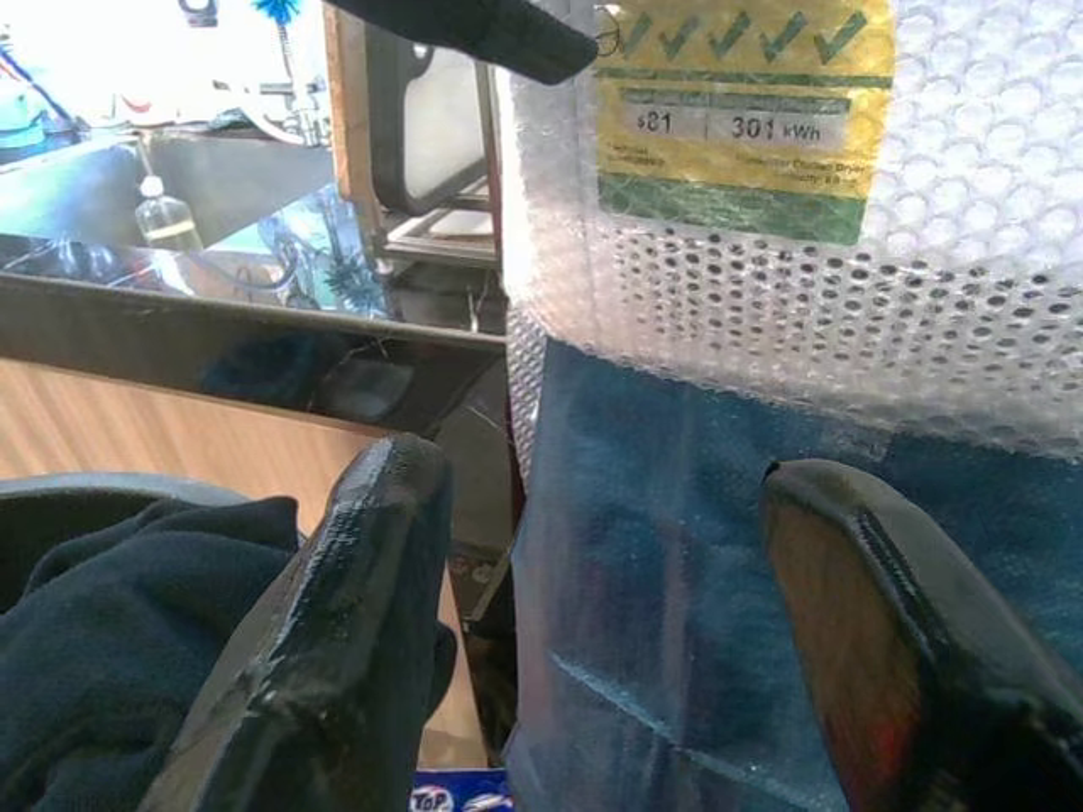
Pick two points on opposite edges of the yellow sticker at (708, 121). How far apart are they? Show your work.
Real size ≈ 8.2 cm
Opposite edges: (599, 121), (884, 121)
Size in pixels = 884 - 599 = 285 px
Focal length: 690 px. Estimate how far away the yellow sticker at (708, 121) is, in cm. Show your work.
Distance = focal length · real size / size in pixels = 690 · 8.2 / 285 = 19.9 cm
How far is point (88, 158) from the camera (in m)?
1.027
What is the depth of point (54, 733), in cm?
11.3
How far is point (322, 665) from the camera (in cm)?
5.8
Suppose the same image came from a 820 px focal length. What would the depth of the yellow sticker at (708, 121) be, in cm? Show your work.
Distance = focal length · real size / size in pixels = 820 · 8.2 / 285 = 23.6 cm
